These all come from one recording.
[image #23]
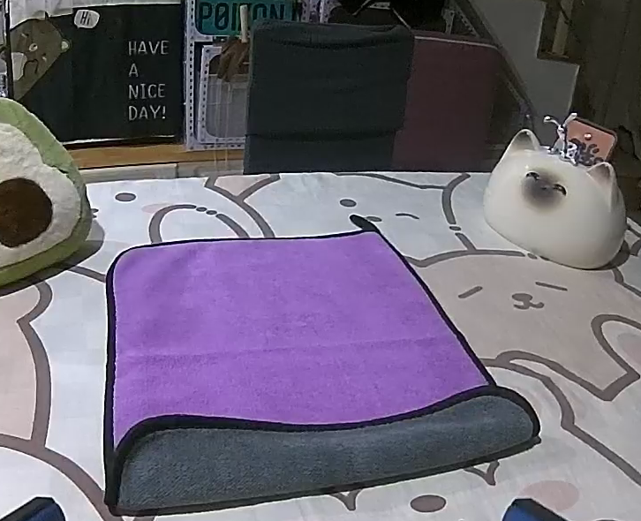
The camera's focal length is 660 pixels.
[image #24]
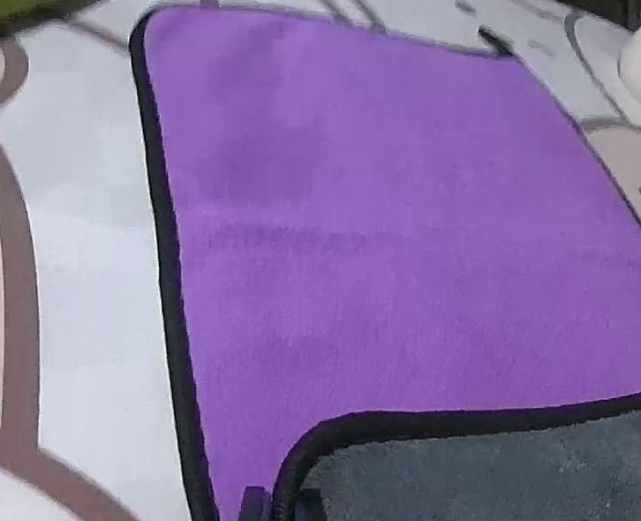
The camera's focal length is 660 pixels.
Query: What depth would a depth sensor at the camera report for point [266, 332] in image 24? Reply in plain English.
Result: The distance between the camera and point [266, 332] in image 24 comes out to 0.22 m.
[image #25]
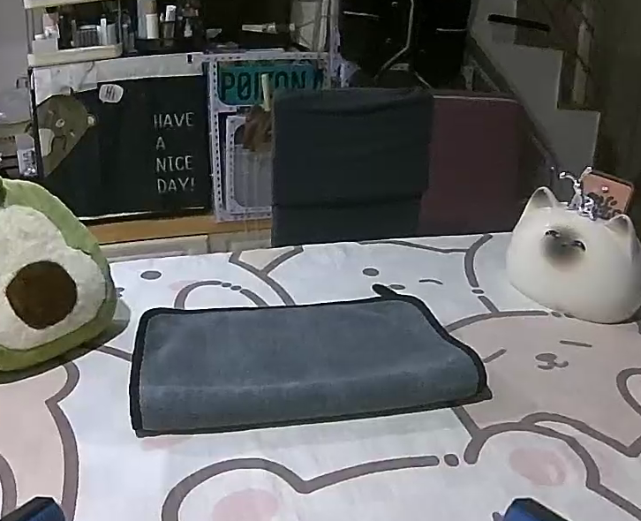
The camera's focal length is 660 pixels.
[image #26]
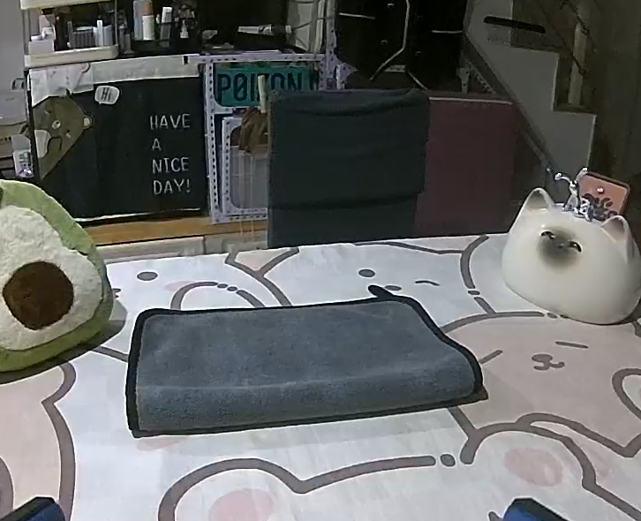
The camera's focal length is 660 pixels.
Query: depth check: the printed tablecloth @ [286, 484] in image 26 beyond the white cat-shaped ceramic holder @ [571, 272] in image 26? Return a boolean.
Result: false
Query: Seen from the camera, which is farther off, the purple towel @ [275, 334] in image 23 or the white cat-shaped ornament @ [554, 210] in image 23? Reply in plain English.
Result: As for the purple towel @ [275, 334] in image 23 and the white cat-shaped ornament @ [554, 210] in image 23, the farther away is the white cat-shaped ornament.
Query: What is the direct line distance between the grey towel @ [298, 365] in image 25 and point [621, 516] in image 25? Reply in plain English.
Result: Point [621, 516] in image 25 lies at a distance from the grey towel @ [298, 365] in image 25 of about 0.30 m.
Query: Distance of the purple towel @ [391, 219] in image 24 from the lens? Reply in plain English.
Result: The distance between the camera and the purple towel @ [391, 219] in image 24 comes out to 0.28 m.
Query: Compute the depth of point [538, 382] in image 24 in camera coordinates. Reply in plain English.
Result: From where the picture was taken, point [538, 382] in image 24 is about 0.25 m away.
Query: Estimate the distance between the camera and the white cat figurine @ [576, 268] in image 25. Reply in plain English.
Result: The depth of the white cat figurine @ [576, 268] in image 25 is 0.68 m.
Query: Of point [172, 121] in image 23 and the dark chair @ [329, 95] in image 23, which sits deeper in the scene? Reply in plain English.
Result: Comparing how far point [172, 121] in image 23 and the dark chair @ [329, 95] in image 23 are from the camera, the farther is point [172, 121] in image 23.
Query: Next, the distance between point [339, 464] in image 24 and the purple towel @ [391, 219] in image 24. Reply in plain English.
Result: The segment joining point [339, 464] in image 24 and the purple towel @ [391, 219] in image 24 has a length of 0.13 m.
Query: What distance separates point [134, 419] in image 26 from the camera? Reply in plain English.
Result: The range from the camera to point [134, 419] in image 26 is 0.49 m.
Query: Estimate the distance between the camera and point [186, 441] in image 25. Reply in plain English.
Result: Looking through the camera, point [186, 441] in image 25 is about 0.49 m away.
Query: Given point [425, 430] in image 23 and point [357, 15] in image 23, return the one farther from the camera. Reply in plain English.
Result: From the camera's viewpoint, the farther of point [425, 430] in image 23 and point [357, 15] in image 23 is point [357, 15] in image 23.
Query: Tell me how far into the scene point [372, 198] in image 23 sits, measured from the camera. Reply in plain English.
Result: The distance from the camera to point [372, 198] in image 23 is 0.80 m.
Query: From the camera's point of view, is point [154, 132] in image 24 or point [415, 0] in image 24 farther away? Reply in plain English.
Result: When point [415, 0] in image 24 and point [154, 132] in image 24 are compared by camera distance, the farther is point [415, 0] in image 24.
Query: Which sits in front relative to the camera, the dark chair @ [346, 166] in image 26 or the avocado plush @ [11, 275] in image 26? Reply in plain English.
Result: Checking the dark chair @ [346, 166] in image 26 against the avocado plush @ [11, 275] in image 26, the one with less depth is the avocado plush.
